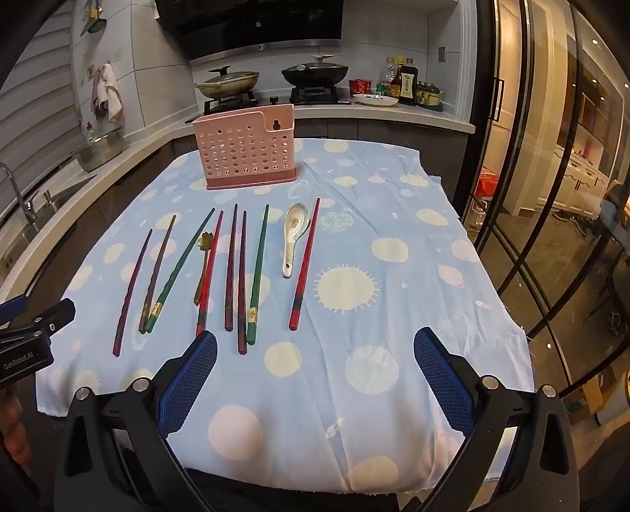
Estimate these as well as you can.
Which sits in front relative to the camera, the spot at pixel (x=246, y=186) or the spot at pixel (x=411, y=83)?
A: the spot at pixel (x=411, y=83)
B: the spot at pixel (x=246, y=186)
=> B: the spot at pixel (x=246, y=186)
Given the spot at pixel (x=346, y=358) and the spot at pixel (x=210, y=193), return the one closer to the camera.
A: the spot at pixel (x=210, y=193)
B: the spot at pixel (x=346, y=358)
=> B: the spot at pixel (x=346, y=358)
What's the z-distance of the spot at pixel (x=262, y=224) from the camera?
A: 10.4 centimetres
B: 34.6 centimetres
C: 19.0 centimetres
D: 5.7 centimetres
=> B: 34.6 centimetres
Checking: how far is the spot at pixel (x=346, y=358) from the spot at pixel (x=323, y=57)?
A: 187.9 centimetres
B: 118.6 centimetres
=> B: 118.6 centimetres
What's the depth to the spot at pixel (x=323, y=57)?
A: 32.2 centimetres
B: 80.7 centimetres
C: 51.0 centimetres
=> B: 80.7 centimetres
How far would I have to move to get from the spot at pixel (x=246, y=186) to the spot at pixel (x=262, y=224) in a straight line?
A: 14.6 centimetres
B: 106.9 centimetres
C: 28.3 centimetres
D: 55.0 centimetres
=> A: 14.6 centimetres
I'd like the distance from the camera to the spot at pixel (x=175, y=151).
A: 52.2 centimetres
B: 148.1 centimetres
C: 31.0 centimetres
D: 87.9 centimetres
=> D: 87.9 centimetres
